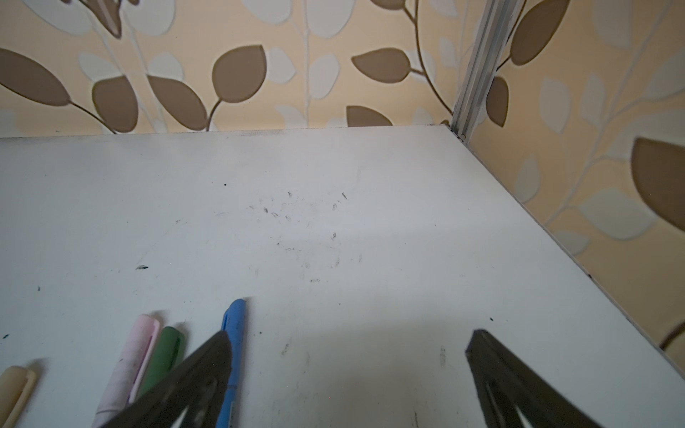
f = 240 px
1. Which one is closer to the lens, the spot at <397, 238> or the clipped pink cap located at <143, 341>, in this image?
clipped pink cap located at <143, 341>
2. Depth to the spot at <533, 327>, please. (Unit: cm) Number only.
19.7
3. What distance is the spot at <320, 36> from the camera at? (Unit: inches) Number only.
15.7
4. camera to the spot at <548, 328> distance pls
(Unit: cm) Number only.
19.7
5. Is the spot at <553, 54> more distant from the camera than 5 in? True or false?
True
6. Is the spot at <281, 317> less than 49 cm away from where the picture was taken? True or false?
True
